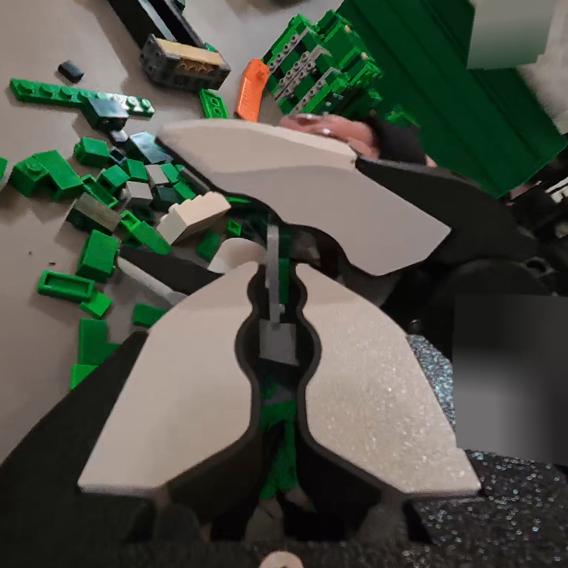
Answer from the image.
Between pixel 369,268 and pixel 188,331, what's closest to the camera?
Pixel 188,331
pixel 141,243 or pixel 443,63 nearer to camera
Pixel 141,243
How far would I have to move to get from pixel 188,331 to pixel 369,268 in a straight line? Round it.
7 cm
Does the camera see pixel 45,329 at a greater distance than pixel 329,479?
Yes
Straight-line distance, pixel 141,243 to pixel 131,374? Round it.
9 cm
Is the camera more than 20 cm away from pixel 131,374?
No
